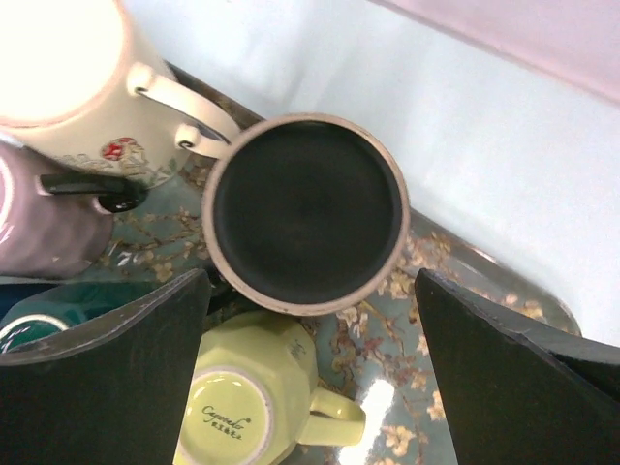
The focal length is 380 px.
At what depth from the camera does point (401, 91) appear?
1.041 feet

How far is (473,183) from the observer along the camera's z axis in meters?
0.303

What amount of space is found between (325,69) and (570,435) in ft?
1.030

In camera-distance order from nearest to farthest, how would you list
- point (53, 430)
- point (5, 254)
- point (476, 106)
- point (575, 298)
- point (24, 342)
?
point (53, 430)
point (24, 342)
point (5, 254)
point (575, 298)
point (476, 106)

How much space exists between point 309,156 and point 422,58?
0.196m

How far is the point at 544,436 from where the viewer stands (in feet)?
0.231

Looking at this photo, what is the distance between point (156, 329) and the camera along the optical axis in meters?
0.101

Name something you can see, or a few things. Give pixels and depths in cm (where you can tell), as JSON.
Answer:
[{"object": "cream printed ceramic mug", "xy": [68, 87], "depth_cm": 20.2}, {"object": "upside-down lime-green faceted mug", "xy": [247, 408], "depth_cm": 17.2}, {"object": "floral-patterned metal tray", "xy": [373, 339], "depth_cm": 28.4}, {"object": "pale rim ring", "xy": [307, 214]}]

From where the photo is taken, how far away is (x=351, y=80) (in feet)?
1.051

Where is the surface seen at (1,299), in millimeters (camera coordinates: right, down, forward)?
(-199, 41, 239)

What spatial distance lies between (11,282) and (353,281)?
268mm

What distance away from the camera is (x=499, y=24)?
0.297 metres

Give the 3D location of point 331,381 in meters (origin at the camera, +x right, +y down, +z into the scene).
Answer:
(0.013, 0.108, 0.279)

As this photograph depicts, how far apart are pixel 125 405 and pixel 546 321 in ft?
0.969

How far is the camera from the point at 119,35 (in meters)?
0.206

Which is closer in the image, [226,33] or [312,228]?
[312,228]

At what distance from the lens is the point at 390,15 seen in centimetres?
32.9

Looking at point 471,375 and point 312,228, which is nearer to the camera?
point 471,375
